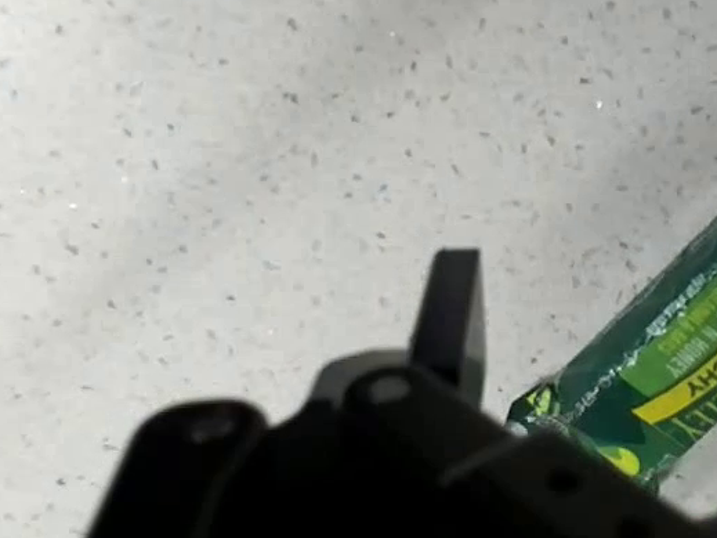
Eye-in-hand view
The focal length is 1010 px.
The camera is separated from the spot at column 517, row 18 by 26.0 centimetres.
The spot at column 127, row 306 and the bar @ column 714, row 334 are 16.8 centimetres apart.
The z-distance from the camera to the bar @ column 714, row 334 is 25.5 centimetres.
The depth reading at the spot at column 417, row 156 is 28.0 centimetres.
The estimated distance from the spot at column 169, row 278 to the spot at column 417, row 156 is 8.2 centimetres.
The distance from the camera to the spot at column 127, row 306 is 31.5 centimetres.
